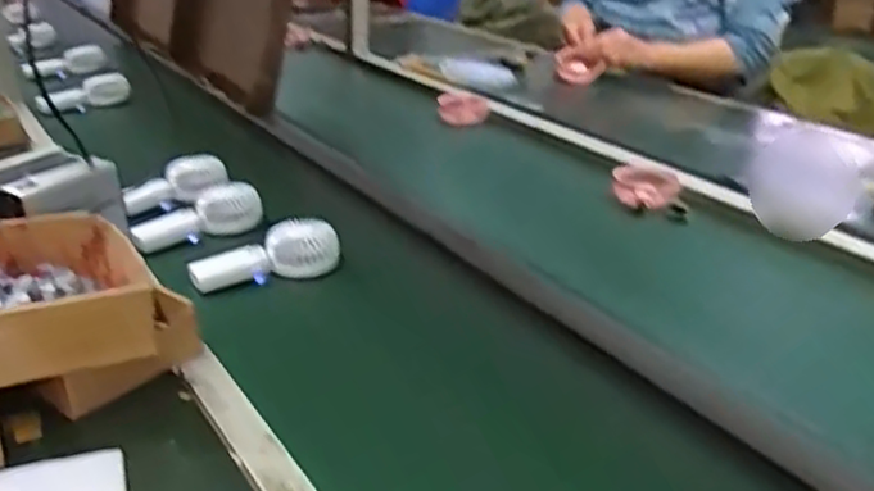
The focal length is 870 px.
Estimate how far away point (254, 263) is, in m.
1.056
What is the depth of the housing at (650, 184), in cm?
122.3
